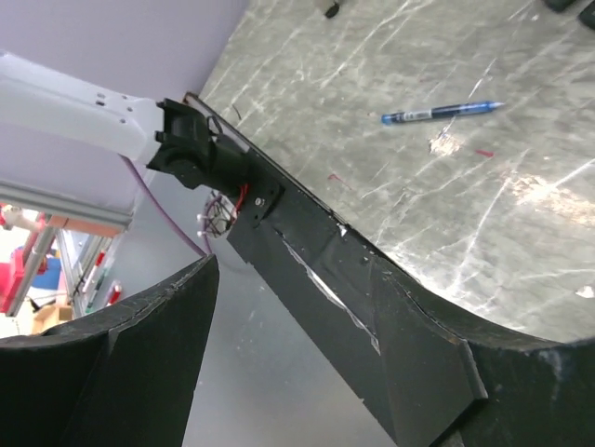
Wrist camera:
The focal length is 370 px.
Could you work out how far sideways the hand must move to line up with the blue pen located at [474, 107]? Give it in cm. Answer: 16.0 cm to the right.
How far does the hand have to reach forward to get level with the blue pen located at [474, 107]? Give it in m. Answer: 0.215 m.
